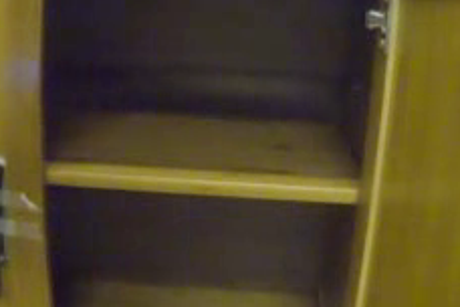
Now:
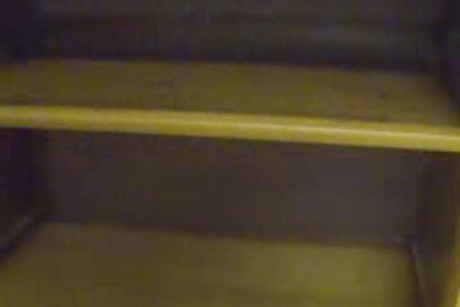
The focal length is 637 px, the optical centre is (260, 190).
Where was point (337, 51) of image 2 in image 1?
[244, 99]
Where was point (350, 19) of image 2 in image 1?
[256, 68]
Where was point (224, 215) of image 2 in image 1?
[136, 259]
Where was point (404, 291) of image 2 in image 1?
out of view
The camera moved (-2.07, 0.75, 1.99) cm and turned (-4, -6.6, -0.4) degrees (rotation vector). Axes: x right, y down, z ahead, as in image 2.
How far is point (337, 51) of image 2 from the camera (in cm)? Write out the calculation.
In image 1: (244, 99)
Lens distortion: too large to triangulate
Depth by eye ≈ 67.2 cm
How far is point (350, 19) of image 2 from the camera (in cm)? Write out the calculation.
In image 1: (256, 68)
Lens distortion: too large to triangulate
Depth by eye ≈ 65.8 cm
